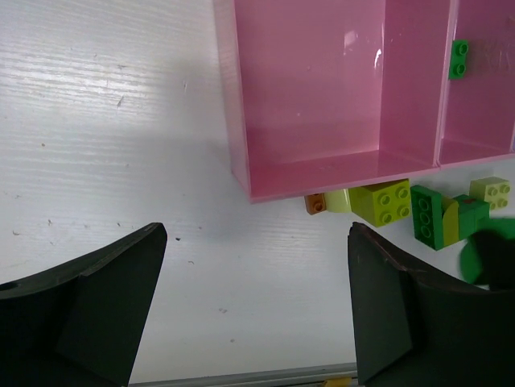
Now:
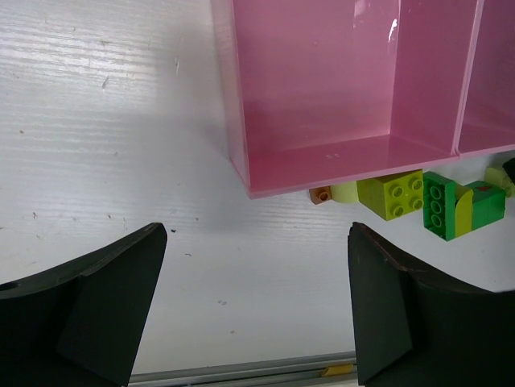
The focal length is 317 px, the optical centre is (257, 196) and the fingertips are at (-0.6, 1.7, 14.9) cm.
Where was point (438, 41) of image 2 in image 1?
[416, 66]
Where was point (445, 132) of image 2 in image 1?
[427, 146]
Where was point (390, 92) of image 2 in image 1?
[378, 112]
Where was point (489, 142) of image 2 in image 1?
[467, 155]
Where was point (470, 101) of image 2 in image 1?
[450, 120]
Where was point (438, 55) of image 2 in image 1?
[417, 78]
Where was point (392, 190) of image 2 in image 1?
[380, 198]
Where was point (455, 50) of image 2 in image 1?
[431, 74]
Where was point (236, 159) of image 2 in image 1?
[238, 170]
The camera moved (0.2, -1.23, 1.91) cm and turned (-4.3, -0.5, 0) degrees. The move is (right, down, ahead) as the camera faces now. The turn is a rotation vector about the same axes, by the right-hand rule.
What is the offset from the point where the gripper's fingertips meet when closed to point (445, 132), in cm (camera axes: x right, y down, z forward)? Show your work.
Same point in image 1: (427, 146)
Lens distortion: small
With the camera's turn undone = (427, 146) rotated by (4.3, 0.5, 0) degrees = (433, 121)
Disparity in x = 433 - 445 = -12 px
Pixels from centre = 433 - 257 = 176 px
Depth = (focal length * move right - pixels from centre * move ahead) / disparity = (317 * 0.2 - 176 * 1.91) / (-12) = (63.4 - 336.16) / (-12) = -272.76 / (-12) = 22.7 cm
Right of the camera ≈ 13.6 cm
Down from the camera ≈ -4.6 cm
Offset = (right, down, depth) - fingertips = (13.6, -4.6, 22.7) - (-0.6, 1.7, 14.9) = (14.2, -6.3, 7.8) cm
Is that point where the fingertips would close? no
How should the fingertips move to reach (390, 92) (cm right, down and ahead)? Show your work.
Same point in image 1: (378, 112)
Lens distortion: small
With the camera's turn undone = (378, 112) rotated by (4.3, 0.5, 0) degrees = (384, 86)
Disparity in x = 384 - 390 = -6 px, too small to triangulate
Depth ≈ 26.4 cm
Right of the camera = (x - centre x) * depth / focal length = (390 - 257) * 26.4 / 317 = 11.1 cm
Down from the camera = (y - centre y) * depth / focal length = (92 - 196) * 26.4 / 317 = -8.7 cm
Offset = (right, down, depth) - fingertips = (11.1, -8.7, 26.4) - (-0.6, 1.7, 14.9) = (11.7, -10.4, 11.5) cm
Is that point where the fingertips would close? no
